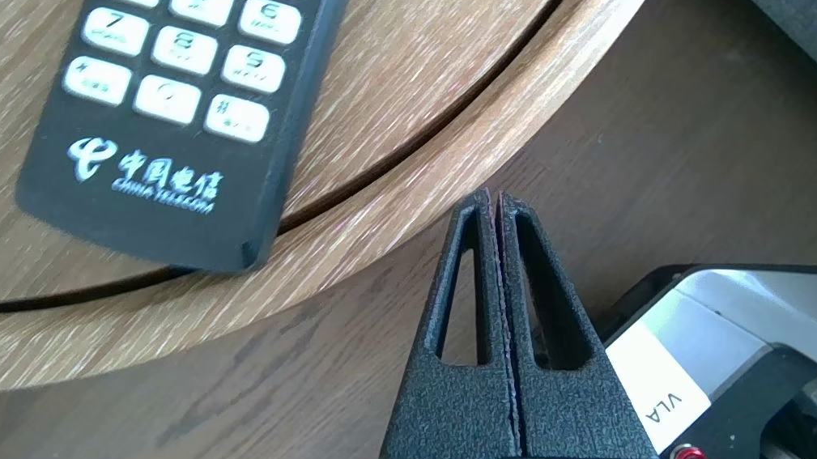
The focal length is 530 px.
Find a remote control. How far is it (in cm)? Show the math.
Location: (159, 170)
Edges: (73, 35), (311, 109)
Span in pixels = √((311 - 73)² + (109 - 35)²) = 249 px
Real span ≈ 5.4 cm
Depth = focal length · real span / span in pixels = 530 · 5.4 / 249 = 11.5 cm
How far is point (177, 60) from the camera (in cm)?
11.6
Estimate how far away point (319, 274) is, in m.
0.127
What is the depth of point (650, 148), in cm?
74.6
